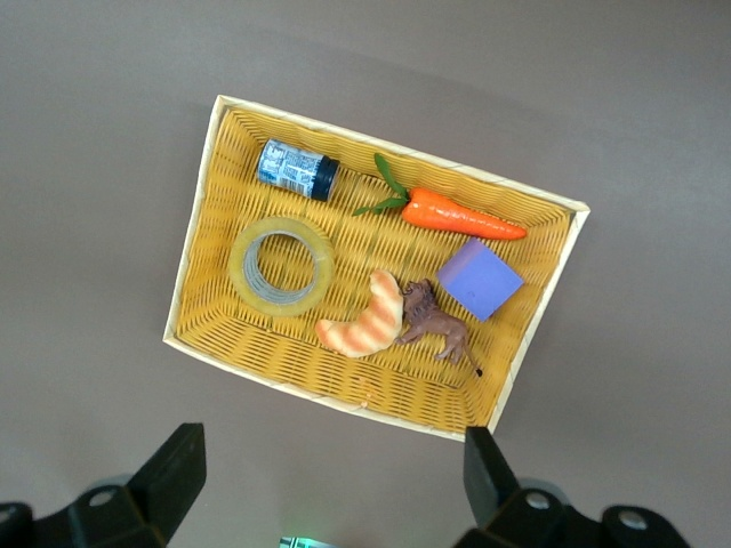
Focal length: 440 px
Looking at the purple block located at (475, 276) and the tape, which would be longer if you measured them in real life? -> tape
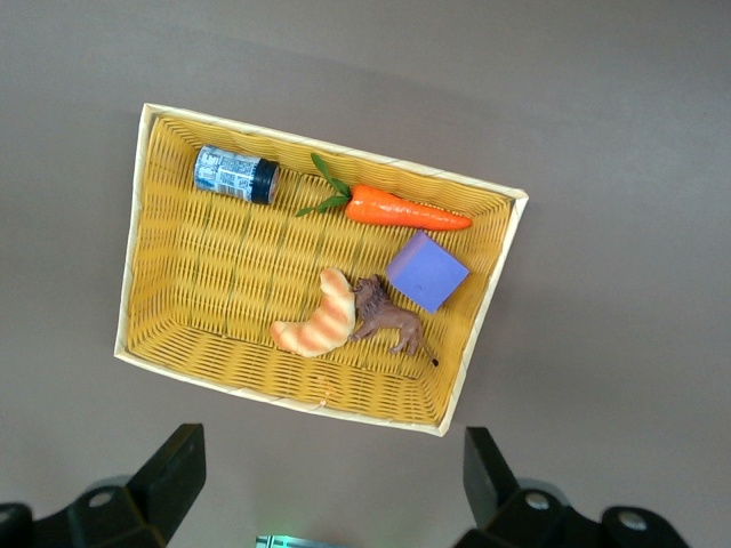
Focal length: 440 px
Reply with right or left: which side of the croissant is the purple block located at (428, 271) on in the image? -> right
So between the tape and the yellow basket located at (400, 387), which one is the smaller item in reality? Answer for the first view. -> tape
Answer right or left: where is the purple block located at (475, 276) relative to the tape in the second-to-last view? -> right
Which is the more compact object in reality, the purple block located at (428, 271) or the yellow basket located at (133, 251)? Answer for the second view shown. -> purple block
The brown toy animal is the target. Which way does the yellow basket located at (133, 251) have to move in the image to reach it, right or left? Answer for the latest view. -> right
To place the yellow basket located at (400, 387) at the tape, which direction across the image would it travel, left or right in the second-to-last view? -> left
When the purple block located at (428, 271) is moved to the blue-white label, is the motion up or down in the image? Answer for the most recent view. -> up
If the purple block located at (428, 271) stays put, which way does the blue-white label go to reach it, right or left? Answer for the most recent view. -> right
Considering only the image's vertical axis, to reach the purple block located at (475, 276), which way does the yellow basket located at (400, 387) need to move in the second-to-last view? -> up
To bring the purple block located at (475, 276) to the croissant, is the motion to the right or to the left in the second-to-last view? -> left
